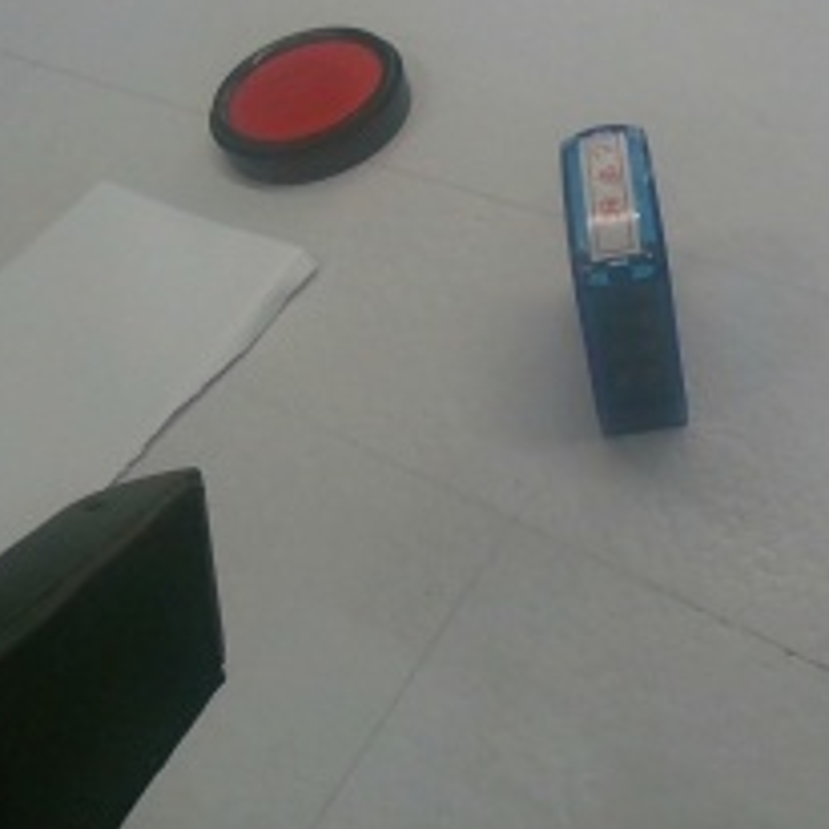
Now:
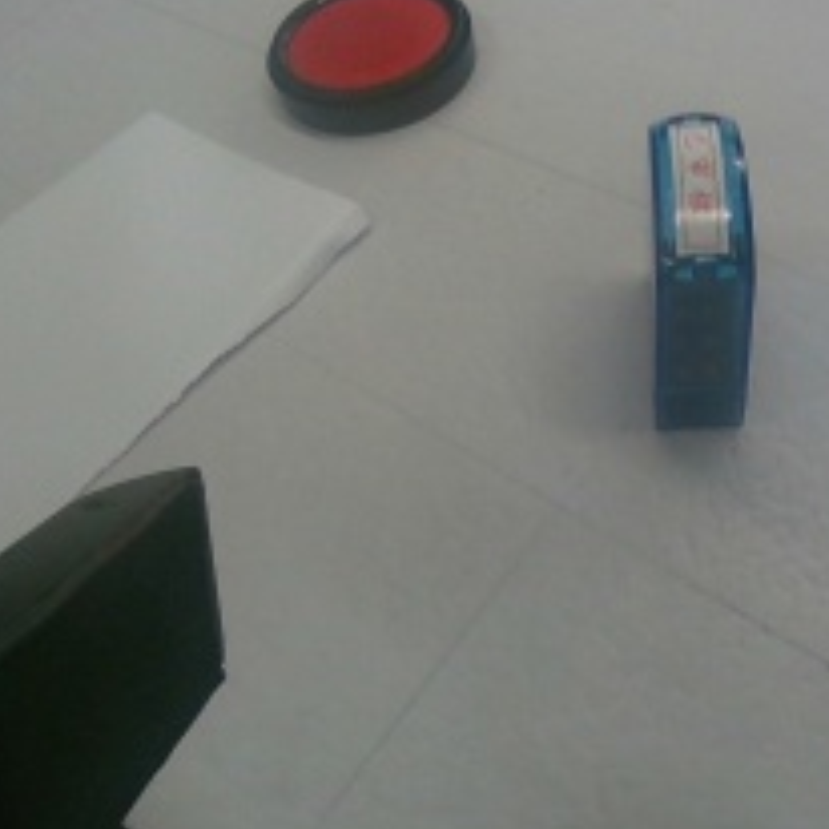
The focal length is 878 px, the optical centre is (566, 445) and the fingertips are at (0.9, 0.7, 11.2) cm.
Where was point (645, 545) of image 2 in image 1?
[599, 549]
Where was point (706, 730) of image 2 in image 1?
[670, 725]
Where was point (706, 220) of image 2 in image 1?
[617, 224]
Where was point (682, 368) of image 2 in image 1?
[620, 373]
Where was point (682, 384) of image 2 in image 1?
[621, 389]
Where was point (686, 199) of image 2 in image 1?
[596, 206]
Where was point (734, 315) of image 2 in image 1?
[658, 315]
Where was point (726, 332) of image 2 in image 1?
[657, 332]
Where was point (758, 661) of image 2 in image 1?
[717, 653]
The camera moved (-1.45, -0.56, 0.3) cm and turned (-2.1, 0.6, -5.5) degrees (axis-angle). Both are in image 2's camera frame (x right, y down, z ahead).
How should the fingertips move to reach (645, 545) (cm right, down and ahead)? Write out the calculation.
Match in image 1: (599, 549)
Lens distortion: small
Without the rotation = (599, 549) rotated by (2.1, -0.6, 5.5) degrees = (581, 519)
Parallax in x = 581 - 645 = -64 px
Pixels from centre = 581 - 566 = 15 px
Depth = (focal length * move right - pixels from centre * move ahead) / parallax = (878 * (-1.45) - 15 * 0.3) / (-64) = (-1273.1 - 4.5) / (-64) = -1277.6 / (-64) = 20.0 cm
Right of the camera = (x - centre x) * depth / focal length = (645 - 566) * 20.0 / 878 = 1.8 cm
Down from the camera = (y - centre y) * depth / focal length = (545 - 445) * 20.0 / 878 = 2.3 cm
Offset = (right, down, depth) - fingertips = (1.8, 2.3, 20.0) - (0.9, 0.7, 11.2) = (0.9, 1.6, 8.8) cm
If I closed now, would that point be between the fingertips? no
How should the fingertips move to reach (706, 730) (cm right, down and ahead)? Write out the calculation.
Match in image 1: (670, 725)
Lens distortion: small
Without the rotation = (670, 725) rotated by (2.1, -0.6, 5.5) degrees = (634, 698)
Parallax in x = 634 - 706 = -72 px
Pixels from centre = 634 - 566 = 68 px
Depth = (focal length * move right - pixels from centre * move ahead) / parallax = (878 * (-1.45) - 68 * 0.3) / (-72) = (-1273.1 - 20.4) / (-72) = -1293.5 / (-72) = 18.0 cm
Right of the camera = (x - centre x) * depth / focal length = (706 - 566) * 18.0 / 878 = 2.9 cm
Down from the camera = (y - centre y) * depth / focal length = (730 - 445) * 18.0 / 878 = 5.8 cm
Offset = (right, down, depth) - fingertips = (2.9, 5.8, 18.0) - (0.9, 0.7, 11.2) = (2.0, 5.1, 6.8) cm
If I closed now, would that point be between the fingertips? no
